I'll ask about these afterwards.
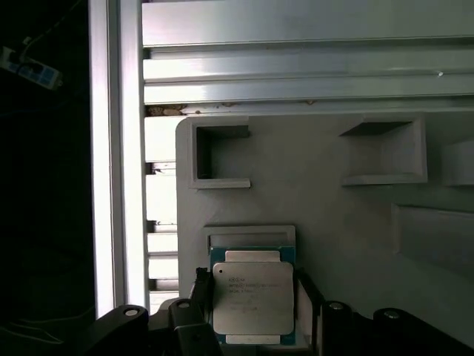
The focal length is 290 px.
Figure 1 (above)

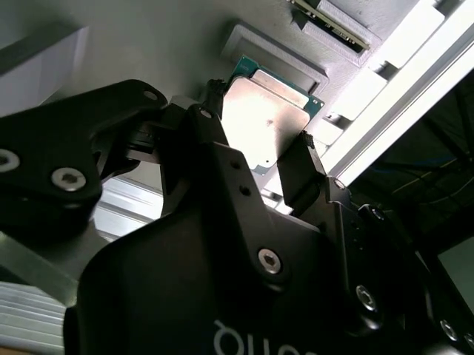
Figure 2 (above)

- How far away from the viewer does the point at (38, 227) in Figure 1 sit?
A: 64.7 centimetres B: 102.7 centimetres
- B
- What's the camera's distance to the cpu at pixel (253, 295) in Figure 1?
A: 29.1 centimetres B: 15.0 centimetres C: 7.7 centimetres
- B
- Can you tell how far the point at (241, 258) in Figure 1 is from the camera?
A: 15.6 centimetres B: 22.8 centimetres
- A
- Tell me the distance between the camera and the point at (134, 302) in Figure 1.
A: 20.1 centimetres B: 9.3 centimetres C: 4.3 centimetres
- A
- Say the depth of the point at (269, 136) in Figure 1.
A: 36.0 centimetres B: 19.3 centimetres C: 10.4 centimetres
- B
